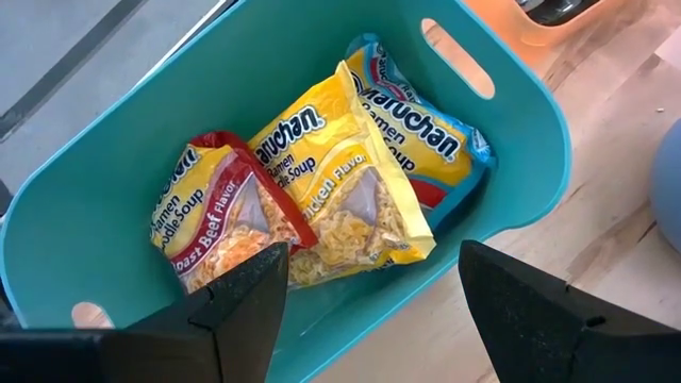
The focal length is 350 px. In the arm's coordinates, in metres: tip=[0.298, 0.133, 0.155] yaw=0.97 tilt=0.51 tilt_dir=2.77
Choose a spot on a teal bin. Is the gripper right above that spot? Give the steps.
Teal bin: pixel (511, 139)
Going straight down, the gripper lands at: (381, 250)
Gap right in the image ≈ 0.075 m
Gap up in the image ≈ 0.062 m
Image right, in the arm's axes = (cos(yaw), sin(yaw)) = (cos(0.97), sin(0.97)) = (0.565, 0.825)
Image up, in the arm's axes = (-sin(yaw), cos(yaw)) = (-0.825, 0.565)
Move = gap right × image right + gap up × image up = 0.075 × (0.565, 0.825) + 0.062 × (-0.825, 0.565) = (-0.009, 0.097) m
New position = tip + move = (0.298, 0.133) + (-0.009, 0.097) = (0.289, 0.230) m
Length of the move = √((-0.009)² + 0.097²) = 0.097 m
Lined up (within 0.02 m)? 0.097 ≥ 0.02, so no
